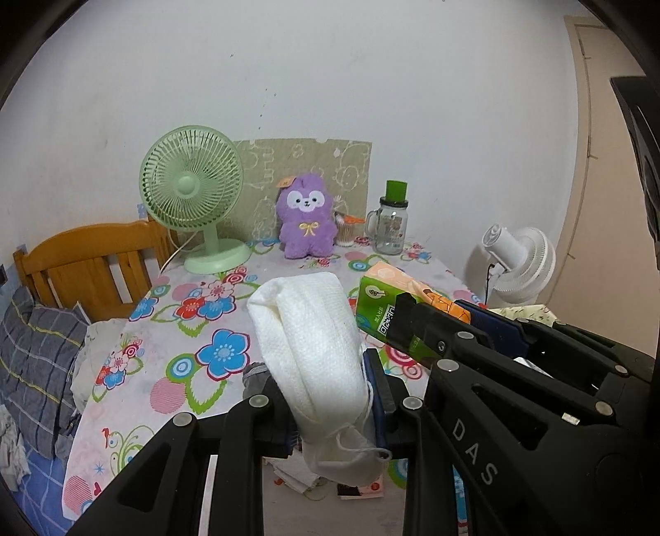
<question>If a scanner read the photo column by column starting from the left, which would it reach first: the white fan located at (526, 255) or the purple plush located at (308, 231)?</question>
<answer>The purple plush</answer>
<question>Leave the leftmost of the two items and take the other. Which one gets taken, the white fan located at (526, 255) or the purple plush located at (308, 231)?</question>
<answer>The white fan</answer>
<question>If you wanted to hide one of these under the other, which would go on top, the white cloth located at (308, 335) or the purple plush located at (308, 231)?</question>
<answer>The purple plush</answer>
